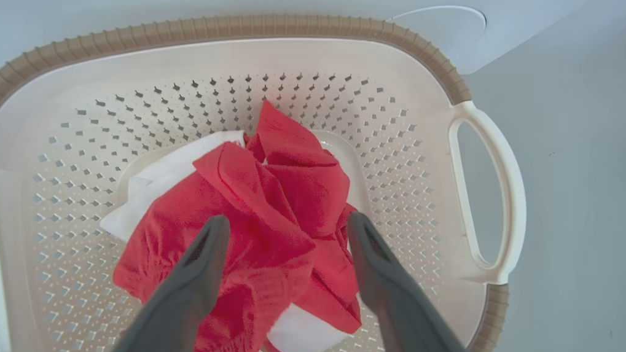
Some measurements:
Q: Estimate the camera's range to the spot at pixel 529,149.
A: 38.3 cm
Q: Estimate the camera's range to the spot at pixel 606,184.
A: 41.0 cm
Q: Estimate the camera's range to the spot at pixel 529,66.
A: 39.8 cm
